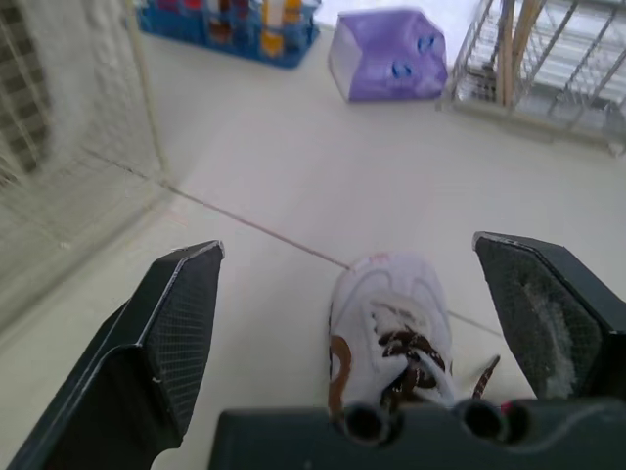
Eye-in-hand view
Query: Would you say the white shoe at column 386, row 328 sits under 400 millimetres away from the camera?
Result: Yes
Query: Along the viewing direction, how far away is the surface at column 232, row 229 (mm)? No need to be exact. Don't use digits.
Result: Three hundred two millimetres
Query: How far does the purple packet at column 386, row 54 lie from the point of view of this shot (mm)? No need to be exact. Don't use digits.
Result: Four hundred three millimetres
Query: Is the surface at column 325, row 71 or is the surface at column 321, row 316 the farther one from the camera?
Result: The surface at column 325, row 71
